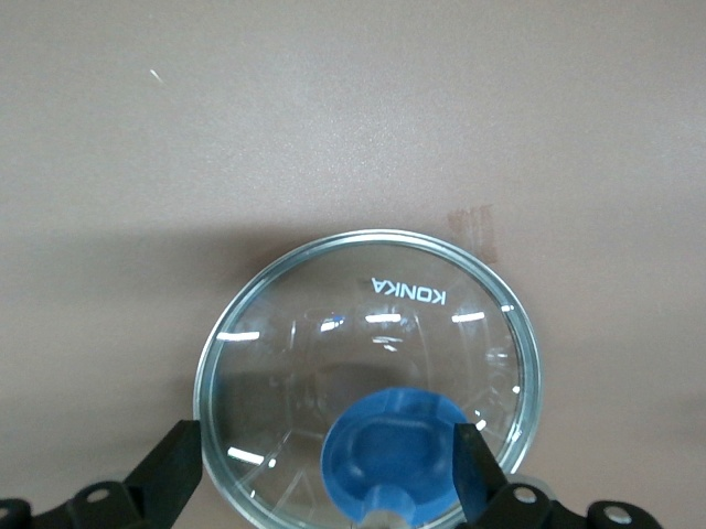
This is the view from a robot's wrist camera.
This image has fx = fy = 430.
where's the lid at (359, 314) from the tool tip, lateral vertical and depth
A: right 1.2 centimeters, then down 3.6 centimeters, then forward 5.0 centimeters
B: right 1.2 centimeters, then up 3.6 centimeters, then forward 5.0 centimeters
B
